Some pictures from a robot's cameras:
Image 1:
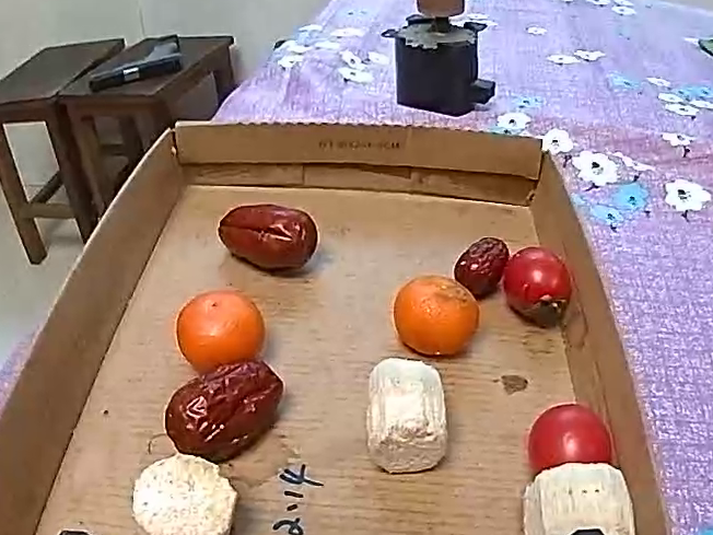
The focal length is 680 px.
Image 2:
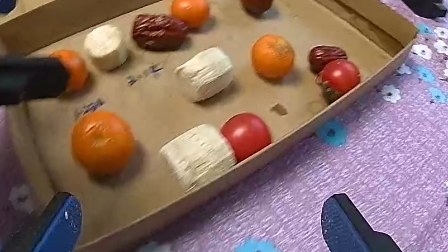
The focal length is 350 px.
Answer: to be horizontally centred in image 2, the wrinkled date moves right.
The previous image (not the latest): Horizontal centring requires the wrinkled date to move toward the right.
